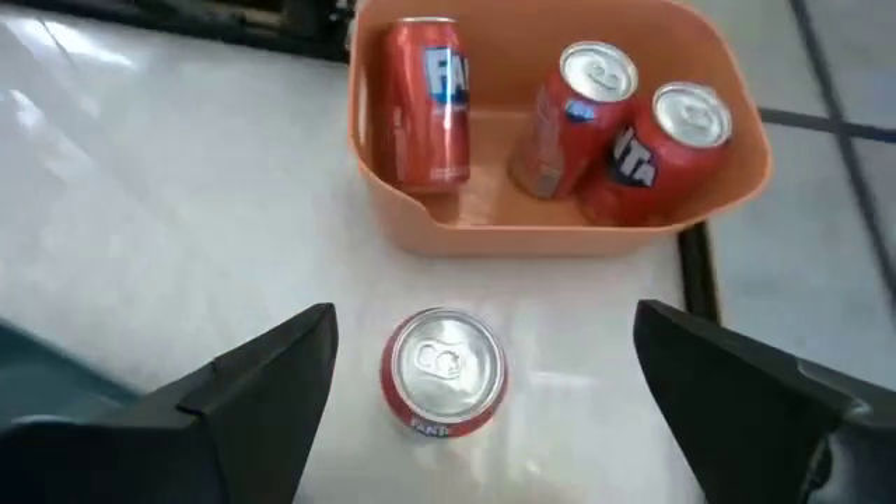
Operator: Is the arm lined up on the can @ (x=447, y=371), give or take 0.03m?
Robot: No
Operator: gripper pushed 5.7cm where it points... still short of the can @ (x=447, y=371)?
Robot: Yes
